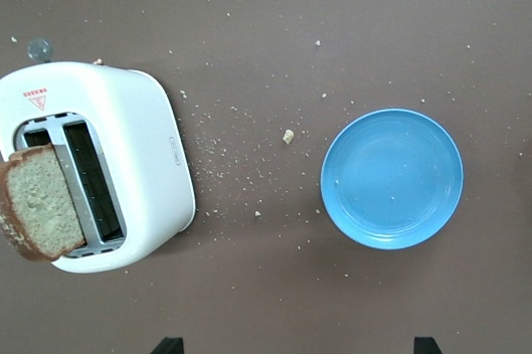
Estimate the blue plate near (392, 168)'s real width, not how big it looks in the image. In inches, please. about 7.8 in
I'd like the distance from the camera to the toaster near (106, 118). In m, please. about 0.391 m
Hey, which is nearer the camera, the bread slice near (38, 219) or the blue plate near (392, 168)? the bread slice
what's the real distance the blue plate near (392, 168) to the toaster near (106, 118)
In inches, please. about 14.1 in
